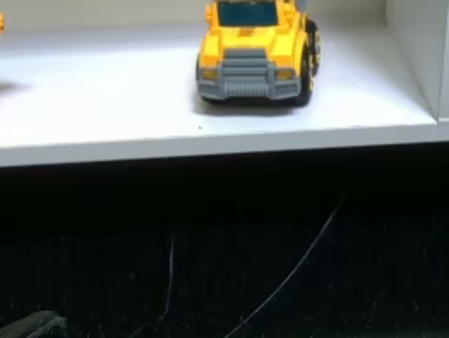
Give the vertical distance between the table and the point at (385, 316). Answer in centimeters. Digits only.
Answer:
0.0
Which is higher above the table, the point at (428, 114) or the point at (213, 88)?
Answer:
point at (213, 88)
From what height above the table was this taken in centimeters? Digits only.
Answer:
23.2
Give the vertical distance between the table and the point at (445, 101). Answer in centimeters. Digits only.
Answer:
10.1
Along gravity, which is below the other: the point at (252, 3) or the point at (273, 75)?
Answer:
point at (273, 75)
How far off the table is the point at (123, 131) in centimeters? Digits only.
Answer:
9.4
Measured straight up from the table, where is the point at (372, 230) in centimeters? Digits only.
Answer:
0.0
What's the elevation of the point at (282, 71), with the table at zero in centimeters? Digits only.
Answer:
12.3
